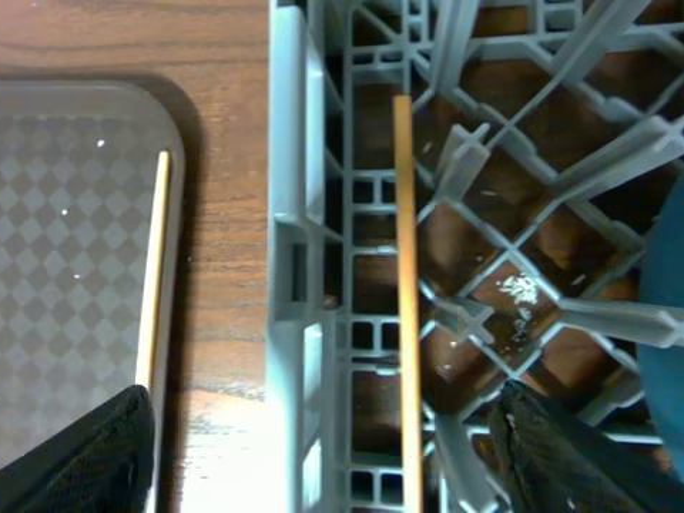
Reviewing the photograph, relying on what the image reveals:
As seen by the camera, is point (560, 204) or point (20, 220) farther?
point (20, 220)

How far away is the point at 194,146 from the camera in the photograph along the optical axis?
0.805 ft

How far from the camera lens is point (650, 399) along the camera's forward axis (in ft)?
0.518

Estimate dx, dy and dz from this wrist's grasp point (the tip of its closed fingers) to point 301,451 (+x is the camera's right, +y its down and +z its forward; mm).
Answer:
(-6, 23, 40)

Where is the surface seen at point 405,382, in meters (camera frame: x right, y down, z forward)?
(0.026, 0.053, 0.196)

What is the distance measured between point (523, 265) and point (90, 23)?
26.9 cm

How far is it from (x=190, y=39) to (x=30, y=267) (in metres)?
0.156

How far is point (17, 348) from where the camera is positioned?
0.247m

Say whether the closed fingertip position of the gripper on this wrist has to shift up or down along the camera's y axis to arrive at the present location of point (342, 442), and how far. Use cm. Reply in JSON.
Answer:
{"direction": "down", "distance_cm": 4.8}

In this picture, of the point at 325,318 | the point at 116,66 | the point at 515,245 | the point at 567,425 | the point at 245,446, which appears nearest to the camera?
the point at 567,425

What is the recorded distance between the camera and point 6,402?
0.246 metres

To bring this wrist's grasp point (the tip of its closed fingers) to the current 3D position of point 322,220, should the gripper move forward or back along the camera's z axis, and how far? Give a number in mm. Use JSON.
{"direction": "forward", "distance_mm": 75}

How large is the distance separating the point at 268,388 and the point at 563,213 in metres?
0.160

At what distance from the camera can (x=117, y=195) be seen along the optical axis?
0.246m

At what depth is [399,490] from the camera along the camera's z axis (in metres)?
0.207

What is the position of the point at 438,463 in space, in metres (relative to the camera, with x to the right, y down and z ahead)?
(0.042, 0.091, 0.205)

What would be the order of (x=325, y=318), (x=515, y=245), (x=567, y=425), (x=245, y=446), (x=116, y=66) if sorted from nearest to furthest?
(x=567, y=425) < (x=325, y=318) < (x=515, y=245) < (x=245, y=446) < (x=116, y=66)

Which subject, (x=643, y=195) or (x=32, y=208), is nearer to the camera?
(x=643, y=195)

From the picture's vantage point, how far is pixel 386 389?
22.1 cm

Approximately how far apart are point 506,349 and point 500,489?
0.195 feet

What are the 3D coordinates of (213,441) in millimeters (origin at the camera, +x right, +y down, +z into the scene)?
(-67, 95, 235)

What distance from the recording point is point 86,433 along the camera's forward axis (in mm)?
70

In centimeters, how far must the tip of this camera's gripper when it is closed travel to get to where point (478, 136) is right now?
9.2

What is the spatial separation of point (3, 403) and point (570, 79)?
333 mm

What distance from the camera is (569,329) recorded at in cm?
21.6

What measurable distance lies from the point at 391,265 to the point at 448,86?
8.6cm
